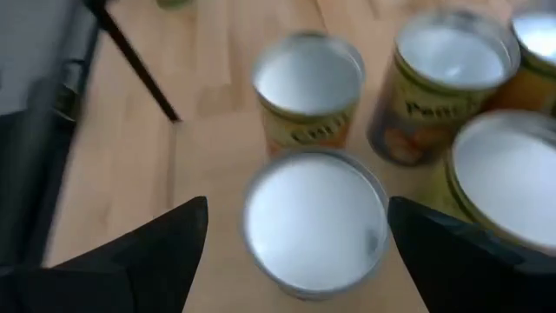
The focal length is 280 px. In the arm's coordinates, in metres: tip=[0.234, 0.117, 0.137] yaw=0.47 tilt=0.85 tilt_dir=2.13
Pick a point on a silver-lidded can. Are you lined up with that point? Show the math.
Silver-lidded can: at (314, 222)
Where the gripper would land if lowered straight down: (304, 223)
Error right in the image: about 0.004 m
Error up in the image: about 0.001 m
Image right, in the arm's axes = (cos(yaw), sin(yaw)) = (cos(0.47), sin(0.47)) = (0.892, 0.453)
Image up, in the arm's axes = (-sin(yaw), cos(yaw)) = (-0.453, 0.892)
Move = error right * image right + error up * image up = 0.004 * (0.892, 0.453) + 0.001 * (-0.453, 0.892) = (0.003, 0.003) m
Target = tip + move = (0.234, 0.117) + (0.003, 0.003) = (0.237, 0.120) m
Distance to move = sqrt(0.003^2 + 0.003^2) = 0.004 m
Lined up (within 0.02 m)? 0.004 < 0.02, so yes
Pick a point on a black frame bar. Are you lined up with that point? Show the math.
Black frame bar: at (130, 57)
Where the gripper would land if lowered straight down: (304, 223)
Error right in the image: about -0.124 m
Error up in the image: about 0.128 m
Image right, in the arm's axes = (cos(yaw), sin(yaw)) = (cos(0.47), sin(0.47)) = (0.892, 0.453)
Image up, in the arm's axes = (-sin(yaw), cos(yaw)) = (-0.453, 0.892)
Move = error right * image right + error up * image up = -0.124 * (0.892, 0.453) + 0.128 * (-0.453, 0.892) = (-0.169, 0.058) m
Target = tip + move = (0.234, 0.117) + (-0.169, 0.058) = (0.065, 0.175) m
Distance to move = sqrt((-0.169)^2 + 0.058^2) = 0.179 m
Lined up (within 0.02 m)? 0.179 >= 0.02, so no
